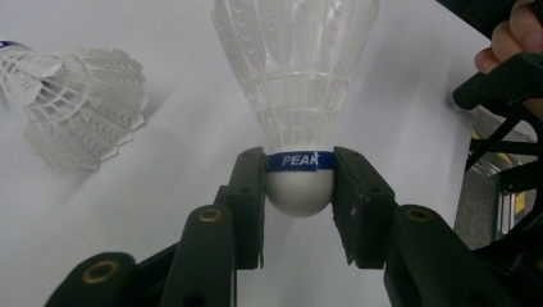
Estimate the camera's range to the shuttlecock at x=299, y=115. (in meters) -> It's about 0.091 m away.
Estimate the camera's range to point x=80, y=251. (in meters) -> It's about 0.134 m away.
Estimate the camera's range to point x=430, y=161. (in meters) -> It's about 0.228 m away.
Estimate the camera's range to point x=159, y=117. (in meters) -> It's about 0.173 m away.
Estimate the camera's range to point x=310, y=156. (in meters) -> It's about 0.091 m away.
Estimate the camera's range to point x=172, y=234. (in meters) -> It's about 0.150 m away.
